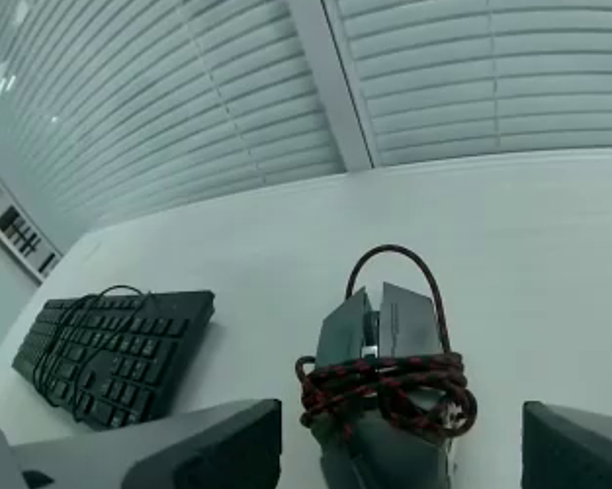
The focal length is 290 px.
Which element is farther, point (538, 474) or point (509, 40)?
point (509, 40)

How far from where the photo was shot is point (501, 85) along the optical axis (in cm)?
26.0

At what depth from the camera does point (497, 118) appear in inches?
11.25

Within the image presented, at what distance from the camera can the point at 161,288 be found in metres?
0.372

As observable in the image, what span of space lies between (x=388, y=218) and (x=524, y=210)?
5.54 inches

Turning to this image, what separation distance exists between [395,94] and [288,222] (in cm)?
19.9

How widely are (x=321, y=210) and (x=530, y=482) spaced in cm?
32.7

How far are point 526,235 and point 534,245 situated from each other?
1.4 centimetres

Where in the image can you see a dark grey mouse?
(388, 419)

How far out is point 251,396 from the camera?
0.213 m

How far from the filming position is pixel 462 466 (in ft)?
0.396

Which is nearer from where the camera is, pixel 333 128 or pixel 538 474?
pixel 538 474

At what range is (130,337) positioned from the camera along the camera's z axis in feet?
0.834

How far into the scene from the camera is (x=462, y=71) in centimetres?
27.1

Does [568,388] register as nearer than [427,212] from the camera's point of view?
Yes

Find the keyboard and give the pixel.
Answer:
(114, 349)

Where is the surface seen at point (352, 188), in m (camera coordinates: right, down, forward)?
(0.057, -0.070, 0.365)

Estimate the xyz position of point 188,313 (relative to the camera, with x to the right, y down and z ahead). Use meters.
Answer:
(-0.099, 0.056, 0.248)

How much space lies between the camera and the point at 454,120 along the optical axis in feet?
1.018
